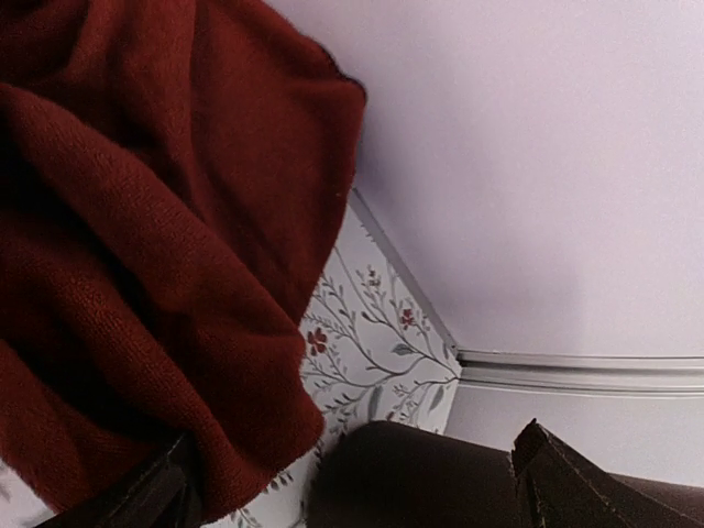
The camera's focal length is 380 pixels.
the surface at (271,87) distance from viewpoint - 15.5 centimetres
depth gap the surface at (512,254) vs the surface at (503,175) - 4.7 centimetres
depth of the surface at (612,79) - 12.0 centimetres
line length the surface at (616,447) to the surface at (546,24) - 35.0 centimetres
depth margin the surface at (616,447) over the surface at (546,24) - 14.7 centimetres
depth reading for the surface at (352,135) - 17.8 centimetres
